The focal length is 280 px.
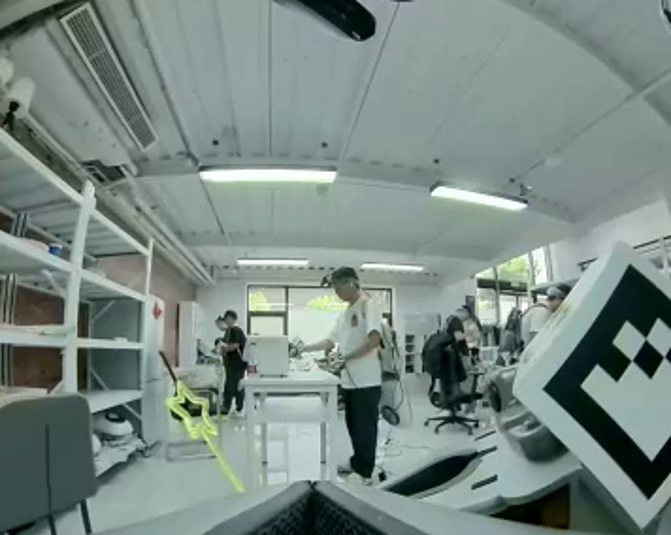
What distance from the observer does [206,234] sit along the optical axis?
4647 mm

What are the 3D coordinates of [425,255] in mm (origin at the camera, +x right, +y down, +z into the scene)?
(1720, -271, 5540)

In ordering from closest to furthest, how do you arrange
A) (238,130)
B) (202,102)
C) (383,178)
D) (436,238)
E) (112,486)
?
(112,486) → (202,102) → (238,130) → (383,178) → (436,238)

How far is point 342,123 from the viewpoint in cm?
281.0

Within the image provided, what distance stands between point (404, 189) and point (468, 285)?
3.174 m

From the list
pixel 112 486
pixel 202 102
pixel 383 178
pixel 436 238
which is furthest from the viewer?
pixel 436 238

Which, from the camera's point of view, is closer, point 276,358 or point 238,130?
point 276,358

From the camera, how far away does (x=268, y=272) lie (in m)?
5.350

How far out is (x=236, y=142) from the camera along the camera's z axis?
2830 millimetres

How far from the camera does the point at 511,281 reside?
18.932ft

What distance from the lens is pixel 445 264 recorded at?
5732mm

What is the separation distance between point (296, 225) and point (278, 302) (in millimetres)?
1456

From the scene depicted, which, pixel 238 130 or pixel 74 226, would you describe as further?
pixel 238 130

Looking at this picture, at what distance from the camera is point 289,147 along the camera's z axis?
3.064m

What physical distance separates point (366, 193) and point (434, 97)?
5.390 feet

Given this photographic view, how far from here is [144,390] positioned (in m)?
2.255

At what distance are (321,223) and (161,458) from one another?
4.000 meters

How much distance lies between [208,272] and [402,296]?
378.9 cm

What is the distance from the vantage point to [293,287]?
17.554 feet

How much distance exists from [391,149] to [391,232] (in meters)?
2.232

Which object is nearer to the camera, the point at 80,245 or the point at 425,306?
the point at 80,245

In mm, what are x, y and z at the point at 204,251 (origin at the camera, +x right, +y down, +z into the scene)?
(-2314, -360, 4870)

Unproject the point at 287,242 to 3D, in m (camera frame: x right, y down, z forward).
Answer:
(-0.850, -0.469, 5.148)
